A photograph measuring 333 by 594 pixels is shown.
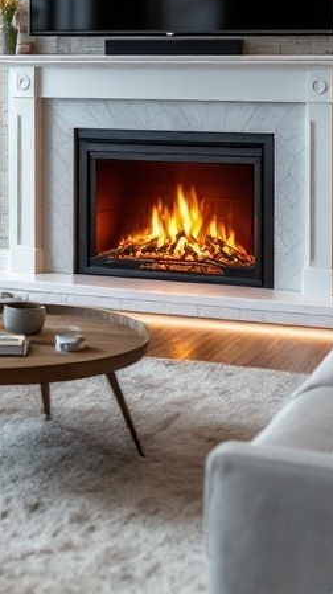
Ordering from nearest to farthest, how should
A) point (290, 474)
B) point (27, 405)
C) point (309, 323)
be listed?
point (290, 474), point (27, 405), point (309, 323)

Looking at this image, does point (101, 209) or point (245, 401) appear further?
point (101, 209)

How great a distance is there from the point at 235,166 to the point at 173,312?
0.85 m

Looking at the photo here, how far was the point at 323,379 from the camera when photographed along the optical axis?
3.47 metres

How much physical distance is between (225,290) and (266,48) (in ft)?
4.10

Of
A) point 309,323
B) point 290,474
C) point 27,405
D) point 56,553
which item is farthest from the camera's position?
point 309,323

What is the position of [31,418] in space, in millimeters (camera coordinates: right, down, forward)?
(-482, 429, 4396)

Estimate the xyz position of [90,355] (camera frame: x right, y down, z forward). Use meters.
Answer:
(-0.23, 0.18, 3.80)

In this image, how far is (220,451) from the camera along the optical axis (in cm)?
254

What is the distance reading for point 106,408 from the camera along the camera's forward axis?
4561 mm

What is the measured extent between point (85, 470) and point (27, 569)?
2.51 feet

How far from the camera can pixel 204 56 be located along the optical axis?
6095mm

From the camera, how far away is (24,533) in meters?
3.36

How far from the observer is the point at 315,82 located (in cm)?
595

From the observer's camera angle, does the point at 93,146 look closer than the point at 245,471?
No

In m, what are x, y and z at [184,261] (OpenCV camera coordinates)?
(0.09, -0.19, 6.51)

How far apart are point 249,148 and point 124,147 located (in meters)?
0.68

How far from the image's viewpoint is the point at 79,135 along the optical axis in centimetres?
653

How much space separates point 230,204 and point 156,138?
1.72ft

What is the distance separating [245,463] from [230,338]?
3262 millimetres

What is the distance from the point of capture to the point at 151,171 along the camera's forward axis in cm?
662

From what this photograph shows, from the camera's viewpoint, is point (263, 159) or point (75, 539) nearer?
point (75, 539)

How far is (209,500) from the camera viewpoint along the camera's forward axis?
2.54m
